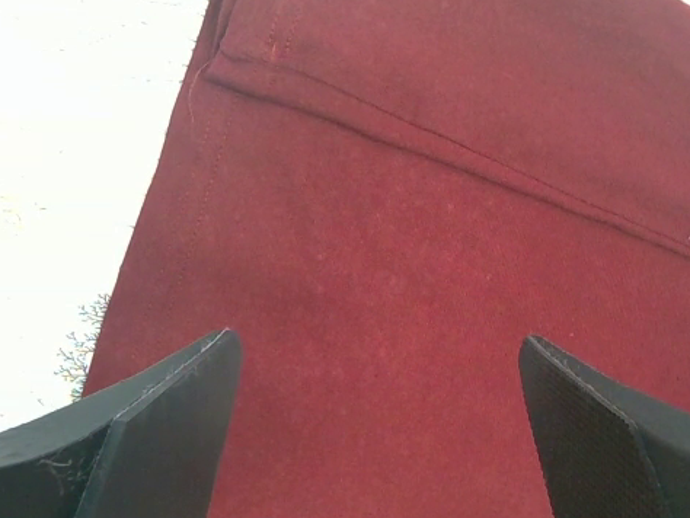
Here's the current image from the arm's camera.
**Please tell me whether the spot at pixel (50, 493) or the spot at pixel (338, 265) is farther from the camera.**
the spot at pixel (338, 265)

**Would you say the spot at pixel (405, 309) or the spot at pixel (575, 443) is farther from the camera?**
the spot at pixel (405, 309)

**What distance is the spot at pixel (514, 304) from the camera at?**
0.248 metres

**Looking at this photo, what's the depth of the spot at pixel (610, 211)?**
0.253 metres

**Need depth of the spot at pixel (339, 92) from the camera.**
0.224 metres

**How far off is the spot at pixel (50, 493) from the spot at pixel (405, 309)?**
0.180 metres

